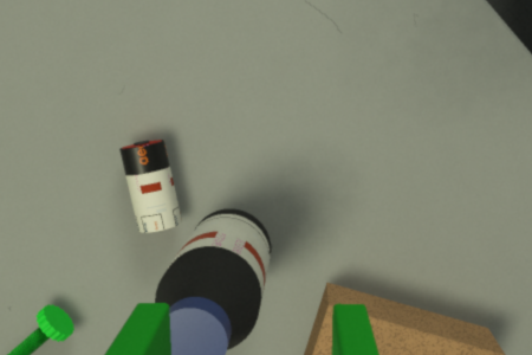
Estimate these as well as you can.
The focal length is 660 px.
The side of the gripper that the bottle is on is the left.
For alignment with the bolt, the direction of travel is left.
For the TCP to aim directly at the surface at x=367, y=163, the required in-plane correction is 2 in to the right and 0 in up.
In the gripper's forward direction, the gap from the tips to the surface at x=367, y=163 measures 10 in.
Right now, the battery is 10 in from the gripper tips.
